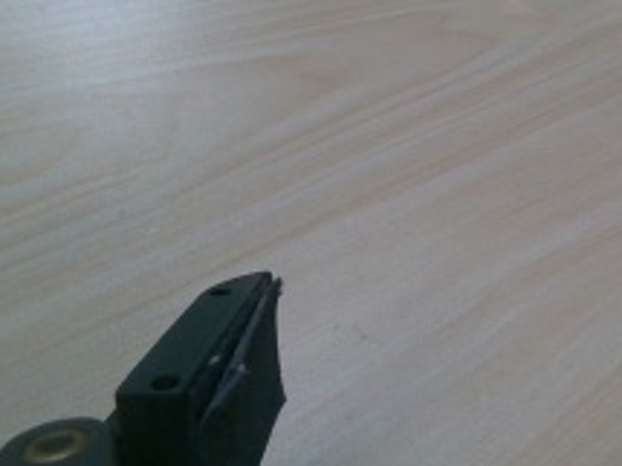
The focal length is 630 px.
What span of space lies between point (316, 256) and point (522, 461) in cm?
7.8

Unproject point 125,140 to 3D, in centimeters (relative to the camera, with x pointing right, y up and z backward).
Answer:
(-5.3, 2.7, -19.5)

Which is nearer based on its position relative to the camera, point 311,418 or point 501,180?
point 311,418

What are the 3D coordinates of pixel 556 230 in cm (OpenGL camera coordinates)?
(8.2, 0.1, -20.0)

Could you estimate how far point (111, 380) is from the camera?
15.0 cm

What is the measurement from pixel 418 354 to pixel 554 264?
5.9 cm

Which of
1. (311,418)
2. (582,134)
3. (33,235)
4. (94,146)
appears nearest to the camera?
(311,418)

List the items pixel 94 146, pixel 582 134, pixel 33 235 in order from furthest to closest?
pixel 582 134
pixel 94 146
pixel 33 235

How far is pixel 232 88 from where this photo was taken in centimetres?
21.6

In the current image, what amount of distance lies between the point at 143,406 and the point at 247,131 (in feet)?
0.473

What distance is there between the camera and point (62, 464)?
0.219 ft

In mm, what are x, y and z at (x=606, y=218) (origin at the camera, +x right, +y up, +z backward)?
(102, 5, -206)

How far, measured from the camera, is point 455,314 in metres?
0.174

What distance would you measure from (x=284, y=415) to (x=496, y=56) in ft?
0.572

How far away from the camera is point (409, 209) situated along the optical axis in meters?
0.195

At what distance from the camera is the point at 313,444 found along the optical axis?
0.147 meters

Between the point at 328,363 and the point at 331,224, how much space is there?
0.147 feet

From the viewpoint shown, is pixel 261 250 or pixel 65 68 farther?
pixel 65 68

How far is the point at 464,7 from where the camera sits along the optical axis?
0.271 m

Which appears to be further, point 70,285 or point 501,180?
point 501,180

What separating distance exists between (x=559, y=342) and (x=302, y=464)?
8.3 cm

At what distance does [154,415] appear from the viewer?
69 mm

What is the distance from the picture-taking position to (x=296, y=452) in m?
0.145
